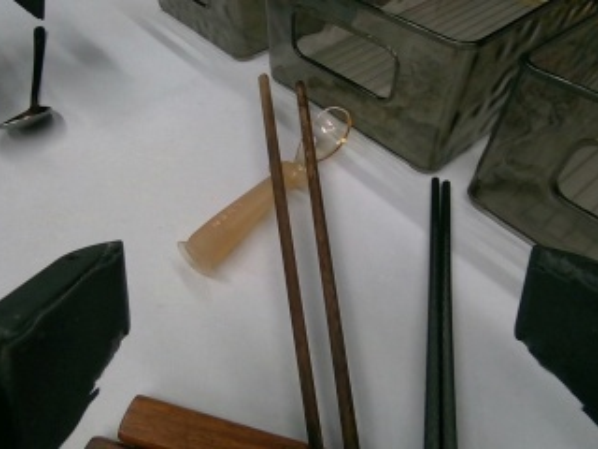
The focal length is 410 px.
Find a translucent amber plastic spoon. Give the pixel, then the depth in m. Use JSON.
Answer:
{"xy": [243, 217], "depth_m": 0.199}

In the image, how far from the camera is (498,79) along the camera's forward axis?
0.698 feet

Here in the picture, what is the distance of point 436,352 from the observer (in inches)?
6.38

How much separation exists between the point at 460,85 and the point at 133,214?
0.179 m

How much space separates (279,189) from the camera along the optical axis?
211 mm

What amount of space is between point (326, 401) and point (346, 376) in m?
0.012

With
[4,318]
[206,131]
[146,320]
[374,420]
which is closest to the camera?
[4,318]

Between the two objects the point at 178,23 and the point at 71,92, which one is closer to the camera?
the point at 71,92

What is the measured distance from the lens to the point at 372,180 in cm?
23.1

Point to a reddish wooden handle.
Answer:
[202,433]

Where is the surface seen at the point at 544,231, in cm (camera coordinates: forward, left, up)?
(18.9, -11.1, -0.3)

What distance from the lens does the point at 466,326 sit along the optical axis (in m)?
0.174

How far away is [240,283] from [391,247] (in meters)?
0.075

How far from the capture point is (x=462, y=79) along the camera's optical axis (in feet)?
0.624

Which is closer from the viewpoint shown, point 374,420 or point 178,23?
point 374,420

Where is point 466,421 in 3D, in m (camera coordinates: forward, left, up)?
(0.150, -0.061, -0.072)

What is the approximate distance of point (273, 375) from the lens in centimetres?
16.2

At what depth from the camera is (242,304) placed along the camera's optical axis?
18.3cm

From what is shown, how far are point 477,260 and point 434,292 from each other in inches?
1.23
